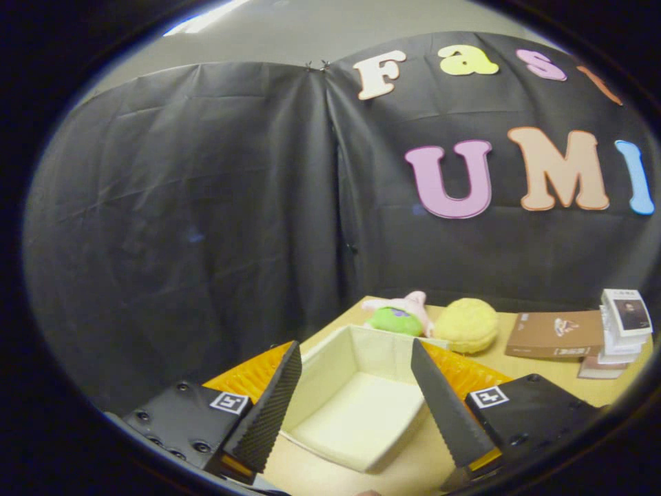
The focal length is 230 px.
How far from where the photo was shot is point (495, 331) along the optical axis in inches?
14.18

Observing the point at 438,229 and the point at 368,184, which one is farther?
the point at 368,184

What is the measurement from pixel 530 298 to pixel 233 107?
1.334m

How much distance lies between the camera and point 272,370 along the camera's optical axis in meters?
0.101

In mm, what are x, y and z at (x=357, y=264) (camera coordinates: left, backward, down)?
(-112, -953, 79)

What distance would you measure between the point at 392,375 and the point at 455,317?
20.9cm

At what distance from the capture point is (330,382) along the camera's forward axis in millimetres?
351

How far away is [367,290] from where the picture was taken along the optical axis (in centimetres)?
93.7

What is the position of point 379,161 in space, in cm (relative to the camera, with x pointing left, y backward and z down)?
(-18.5, -83.2, -40.1)

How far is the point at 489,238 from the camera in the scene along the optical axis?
2.015 ft

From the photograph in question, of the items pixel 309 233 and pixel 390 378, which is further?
pixel 309 233

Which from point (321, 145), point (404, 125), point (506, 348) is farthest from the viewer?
point (321, 145)

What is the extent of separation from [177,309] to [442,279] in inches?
36.80

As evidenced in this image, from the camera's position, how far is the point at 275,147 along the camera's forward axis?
0.765 meters

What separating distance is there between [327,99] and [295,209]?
0.634m

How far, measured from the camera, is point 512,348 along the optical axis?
1.068ft

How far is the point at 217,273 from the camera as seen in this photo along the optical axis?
68.1 centimetres
